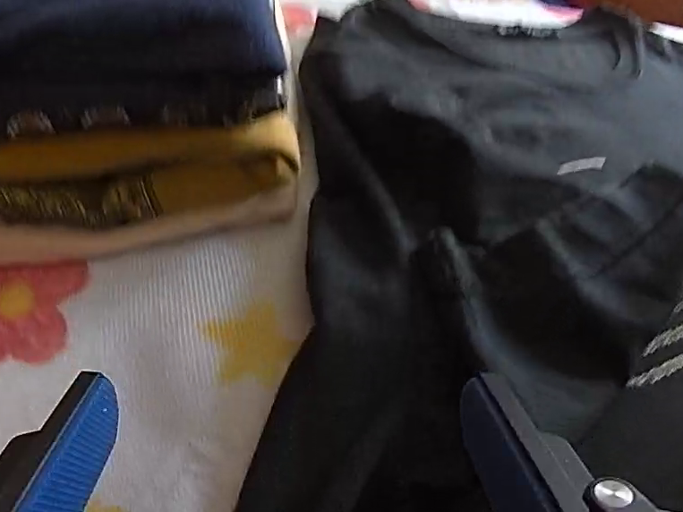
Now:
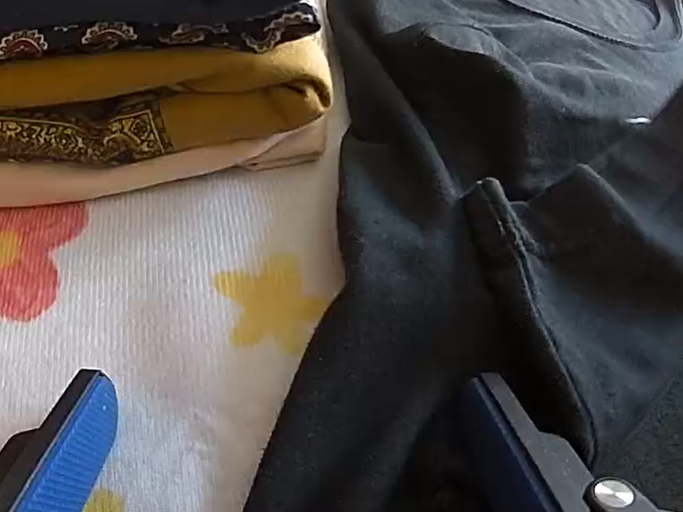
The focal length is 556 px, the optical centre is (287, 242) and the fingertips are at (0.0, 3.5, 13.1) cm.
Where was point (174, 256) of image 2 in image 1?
[166, 306]
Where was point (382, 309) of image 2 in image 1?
[346, 347]
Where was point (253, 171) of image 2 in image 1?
[234, 230]
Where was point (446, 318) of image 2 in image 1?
[402, 353]
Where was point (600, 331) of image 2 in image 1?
[541, 363]
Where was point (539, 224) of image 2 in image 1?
[488, 270]
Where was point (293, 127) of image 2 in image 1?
[267, 192]
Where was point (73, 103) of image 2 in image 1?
[76, 175]
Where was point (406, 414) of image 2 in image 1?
[370, 436]
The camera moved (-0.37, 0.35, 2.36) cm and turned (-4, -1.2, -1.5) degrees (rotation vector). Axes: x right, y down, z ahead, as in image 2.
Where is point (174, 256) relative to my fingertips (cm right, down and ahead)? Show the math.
Match in image 1: (166, 306)
Lens distortion: small
With the camera's turn undone = (166, 306) rotated by (4, 1.2, 1.5) degrees = (178, 264)
Shift in y = 264 - 256 = 8 px, too small to triangulate
Estimated depth ≈ 14.4 cm
Right of the camera = (x - centre x) · depth / focal length = (174 - 287) · 14.4 / 556 = -2.9 cm
Down from the camera = (y - centre y) · depth / focal length = (256 - 242) · 14.4 / 556 = 0.4 cm
From the fingertips = (right, down, depth) - fingertips = (-2.9, 0.4, 14.4) - (0.0, 3.5, 13.1) = (-2.9, -3.1, 1.3) cm
Would closing now pinch that exact spot? no
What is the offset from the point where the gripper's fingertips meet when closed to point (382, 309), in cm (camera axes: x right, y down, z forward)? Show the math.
Match in image 1: (346, 347)
Lens distortion: small
With the camera's turn undone = (346, 347) rotated by (4, 1.2, 1.5) degrees = (355, 309)
Shift in x = 355 - 382 = -27 px
Pixels from centre = 355 - 287 = 68 px
Depth = (focal length · move right - pixels from centre · move ahead) / shift = (556 · (-0.37) - 68 · 2.36) / (-27) = (-205.72 - 160.48) / (-27) = -366.2 / (-27) = 13.6 cm
Right of the camera = (x - centre x) · depth / focal length = (382 - 287) · 13.6 / 556 = 2.3 cm
Down from the camera = (y - centre y) · depth / focal length = (309 - 242) · 13.6 / 556 = 1.6 cm
From the fingertips = (right, down, depth) - fingertips = (2.3, 1.6, 13.6) - (0.0, 3.5, 13.1) = (2.3, -1.9, 0.5) cm
Would closing now pinch that exact spot? maybe
